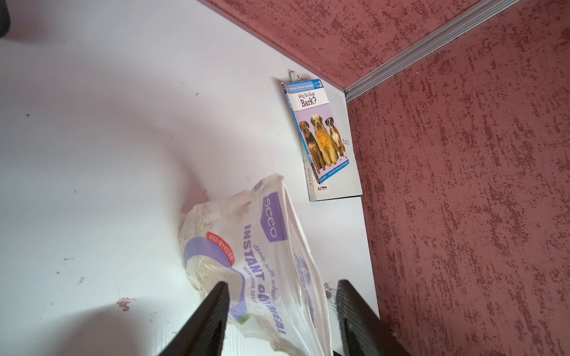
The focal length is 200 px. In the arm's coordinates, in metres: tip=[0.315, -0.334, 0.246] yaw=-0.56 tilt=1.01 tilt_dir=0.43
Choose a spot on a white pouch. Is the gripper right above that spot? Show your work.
White pouch: at (242, 241)
Spot straight below the gripper: (167, 262)
Gap right in the image ≈ 0.019 m
Gap up in the image ≈ 0.022 m
Image right, in the arm's axes = (cos(yaw), sin(yaw)) = (cos(-0.56), sin(-0.56)) = (0.847, -0.531)
Image up, in the arm's axes = (-sin(yaw), cos(yaw)) = (0.531, 0.847)
Move = gap right · image right + gap up · image up = 0.019 · (0.847, -0.531) + 0.022 · (0.531, 0.847) = (0.028, 0.009) m
Goal = tip + move = (0.315, -0.334) + (0.028, 0.009) = (0.343, -0.325) m
Distance to move = √(0.028² + 0.009²) = 0.029 m
Lined up (within 0.02 m)? 0.029 ≥ 0.02, so no
